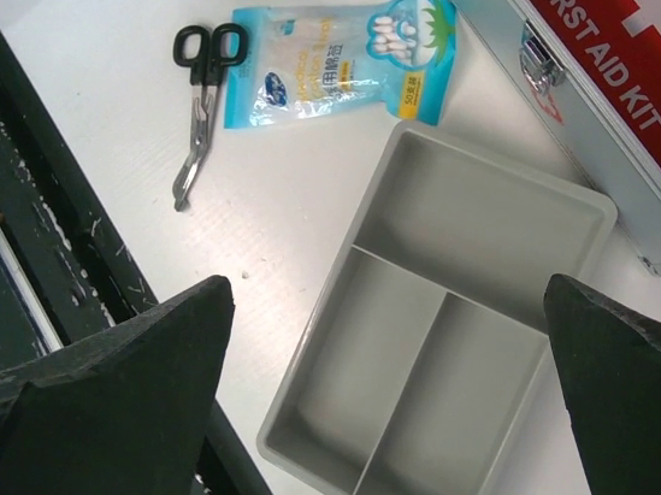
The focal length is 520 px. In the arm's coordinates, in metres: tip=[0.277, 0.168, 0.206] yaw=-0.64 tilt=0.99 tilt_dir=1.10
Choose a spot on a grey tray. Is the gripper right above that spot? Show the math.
Grey tray: at (420, 364)
Where the gripper would land: (461, 275)
Offset right in the image: about -0.028 m
Offset up in the image: about -0.058 m
Image right, in the arm's axes = (cos(yaw), sin(yaw)) = (cos(-0.64), sin(-0.64)) = (0.802, -0.597)
Image up, in the arm's axes = (-sin(yaw), cos(yaw)) = (0.597, 0.802)
Move = offset right * image right + offset up * image up = -0.028 * (0.802, -0.597) + (-0.058) * (0.597, 0.802) = (-0.057, -0.030) m
New position = tip + move = (0.277, 0.168) + (-0.057, -0.030) = (0.220, 0.138) m
Distance to move = sqrt((-0.057)^2 + (-0.030)^2) = 0.064 m
Lined up (within 0.02 m)? 0.064 >= 0.02, so no
